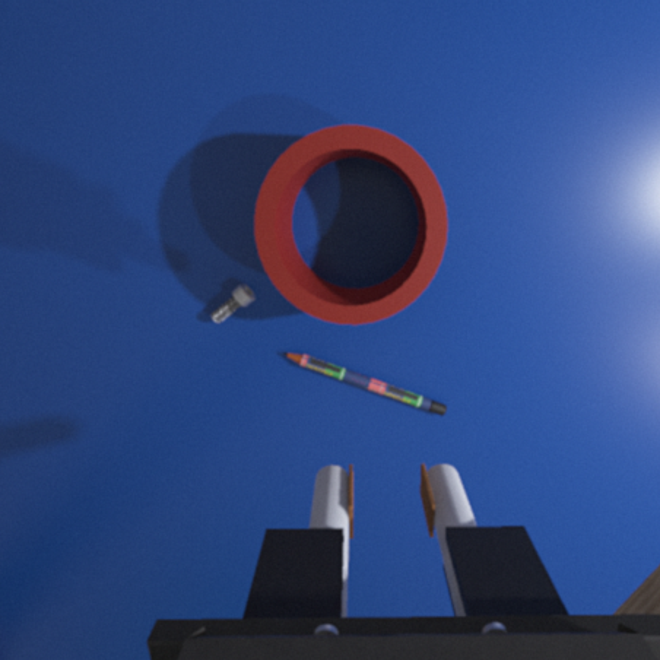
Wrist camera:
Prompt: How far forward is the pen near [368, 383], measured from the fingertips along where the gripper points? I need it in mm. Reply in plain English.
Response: The approach-axis offset between the TCP and the pen near [368, 383] is 134 mm.

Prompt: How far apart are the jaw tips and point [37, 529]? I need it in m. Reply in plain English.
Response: Measured at the fingertips, my distance to point [37, 529] is 0.337 m.

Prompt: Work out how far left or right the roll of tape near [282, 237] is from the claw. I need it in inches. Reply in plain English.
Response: Relative to the jaws, the side-to-side position of the roll of tape near [282, 237] is 2.0 in left.

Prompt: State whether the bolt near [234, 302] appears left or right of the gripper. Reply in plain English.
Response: With respect to the fingers, the bolt near [234, 302] is located on the left.

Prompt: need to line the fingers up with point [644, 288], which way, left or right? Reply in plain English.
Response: To grasp point [644, 288], the jaws have to slide right.

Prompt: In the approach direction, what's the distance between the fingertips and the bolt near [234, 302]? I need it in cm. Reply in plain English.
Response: The approach-axis offset between the TCP and the bolt near [234, 302] is 13.7 cm.

